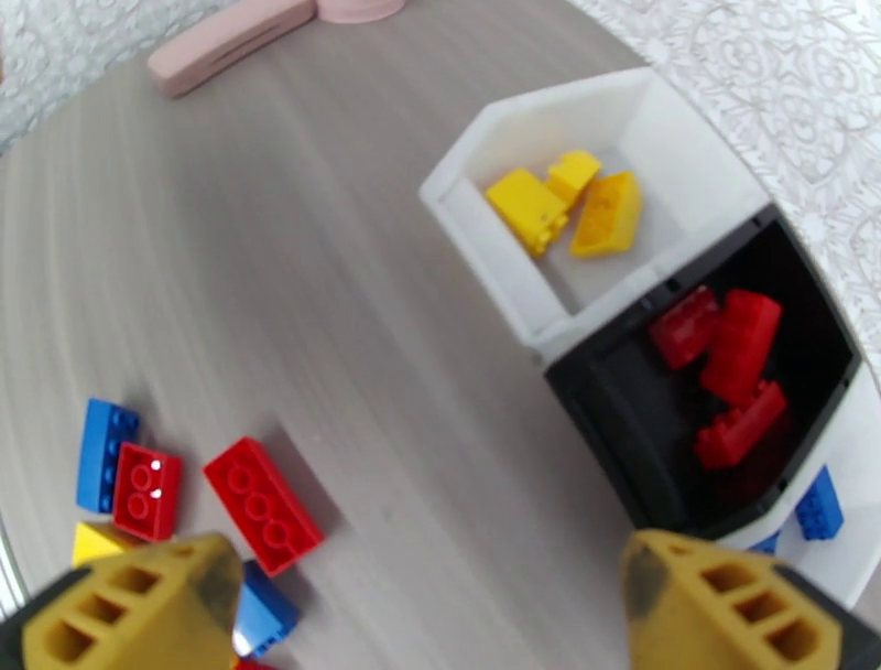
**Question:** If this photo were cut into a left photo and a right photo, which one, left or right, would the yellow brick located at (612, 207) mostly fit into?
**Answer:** right

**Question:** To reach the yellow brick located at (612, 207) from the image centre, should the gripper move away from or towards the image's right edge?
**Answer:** towards

